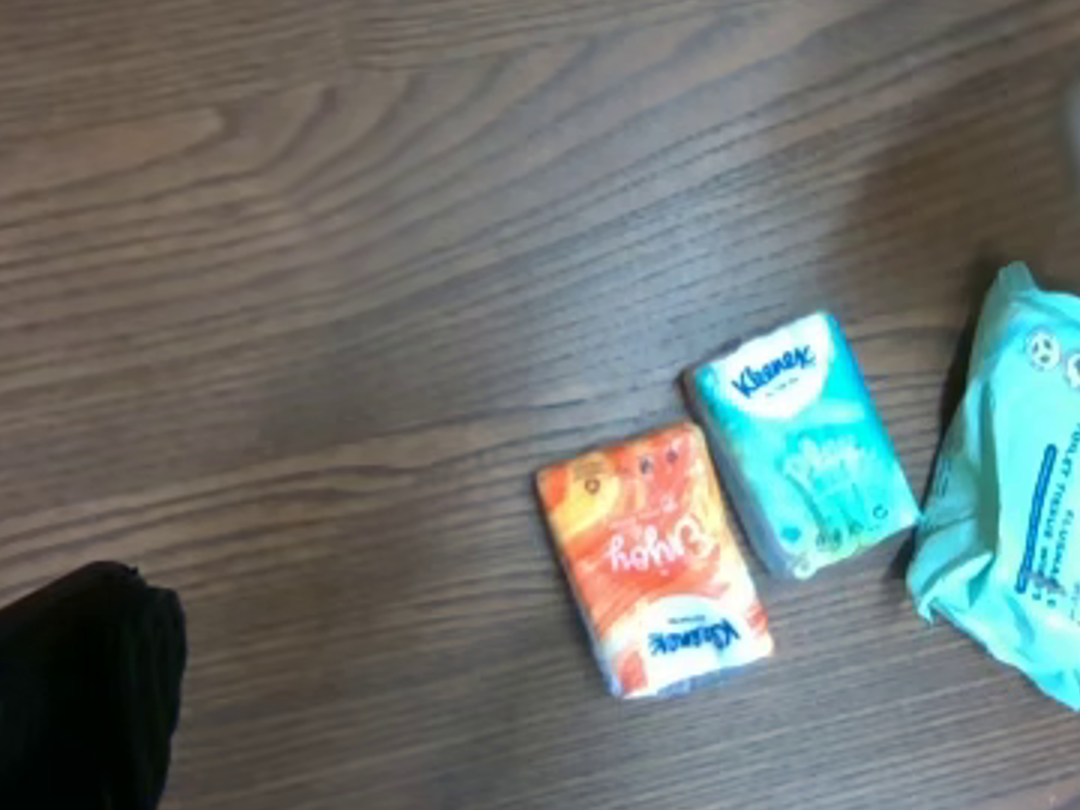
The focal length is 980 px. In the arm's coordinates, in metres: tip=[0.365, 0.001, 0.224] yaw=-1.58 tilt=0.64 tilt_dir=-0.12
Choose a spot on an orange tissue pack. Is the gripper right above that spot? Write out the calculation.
Orange tissue pack: at (634, 502)
Where the gripper would land: (569, 510)
Error right in the image ≈ 0.019 m
Error up in the image ≈ 0.002 m
Image right, in the arm's axes = (cos(yaw), sin(yaw)) = (cos(-1.58), sin(-1.58)) = (-0.009, -1.000)
Image up, in the arm's axes = (-sin(yaw), cos(yaw)) = (1.000, -0.009)
Move = error right × image right + error up × image up = 0.019 × (-0.009, -1.000) + 0.002 × (1.000, -0.009) = (0.002, -0.019) m
Target = tip + move = (0.365, 0.001) + (0.002, -0.019) = (0.367, -0.018) m
Length of the move = √(0.002² + (-0.019)²) = 0.019 m
Lined up (within 0.02 m)? 0.019 < 0.02, so yes
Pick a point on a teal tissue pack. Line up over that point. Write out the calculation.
Teal tissue pack: at (781, 397)
Where the gripper would land: (569, 510)
Error right in the image ≈ 0.065 m
Error up in the image ≈ 0.035 m
Image right, in the arm's axes = (cos(yaw), sin(yaw)) = (cos(-1.58), sin(-1.58)) = (-0.009, -1.000)
Image up, in the arm's axes = (-sin(yaw), cos(yaw)) = (1.000, -0.009)
Move = error right × image right + error up × image up = 0.065 × (-0.009, -1.000) + 0.035 × (1.000, -0.009) = (0.034, -0.065) m
Target = tip + move = (0.365, 0.001) + (0.034, -0.065) = (0.399, -0.064) m
Length of the move = √(0.034² + (-0.065)²) = 0.073 m
Lined up before the move (within 0.02 m)? 0.073 ≥ 0.02, so no
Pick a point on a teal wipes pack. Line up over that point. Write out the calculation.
Teal wipes pack: at (1054, 457)
Where the gripper would land: (569, 510)
Error right in the image ≈ 0.156 m
Error up in the image ≈ 0.016 m
Image right, in the arm's axes = (cos(yaw), sin(yaw)) = (cos(-1.58), sin(-1.58)) = (-0.009, -1.000)
Image up, in the arm's axes = (-sin(yaw), cos(yaw)) = (1.000, -0.009)
Move = error right × image right + error up × image up = 0.156 × (-0.009, -1.000) + 0.016 × (1.000, -0.009) = (0.015, -0.156) m
Target = tip + move = (0.365, 0.001) + (0.015, -0.156) = (0.380, -0.155) m
Length of the move = √(0.015² + (-0.156)²) = 0.157 m
Lined up before the move (within 0.02 m)? 0.157 ≥ 0.02, so no
